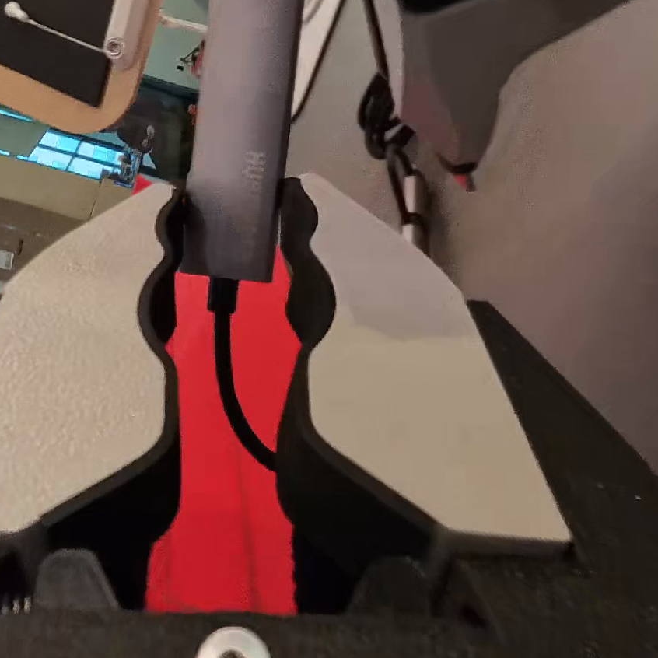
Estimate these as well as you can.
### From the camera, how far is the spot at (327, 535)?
Approx. 7.8 centimetres.

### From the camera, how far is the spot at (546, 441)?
Approx. 8.0 centimetres.

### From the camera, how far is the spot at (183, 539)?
Approx. 18.5 centimetres.

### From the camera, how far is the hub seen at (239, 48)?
Approx. 13.0 centimetres.

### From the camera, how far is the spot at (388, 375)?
Approx. 8.5 centimetres.

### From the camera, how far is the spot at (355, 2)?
Approx. 38.9 centimetres.

